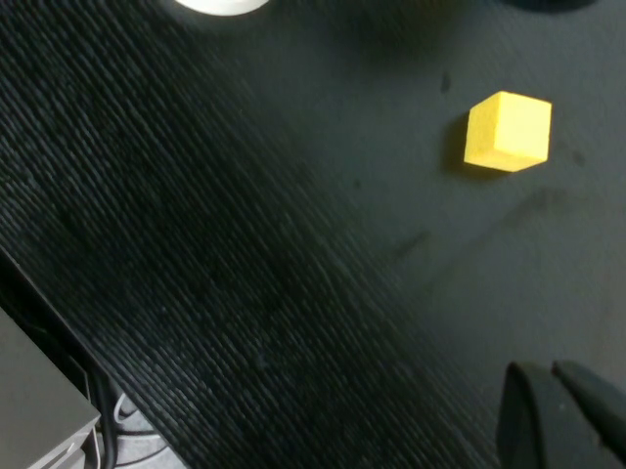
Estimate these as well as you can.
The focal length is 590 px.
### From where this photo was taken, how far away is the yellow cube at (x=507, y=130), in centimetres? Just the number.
34.0

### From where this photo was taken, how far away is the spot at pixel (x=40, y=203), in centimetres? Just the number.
29.9

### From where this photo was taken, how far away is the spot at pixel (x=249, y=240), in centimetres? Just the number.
32.6

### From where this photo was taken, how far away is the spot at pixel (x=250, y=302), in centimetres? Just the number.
32.4

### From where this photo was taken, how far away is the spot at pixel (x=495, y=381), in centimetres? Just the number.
36.1

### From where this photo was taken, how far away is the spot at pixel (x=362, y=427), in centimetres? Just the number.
33.6

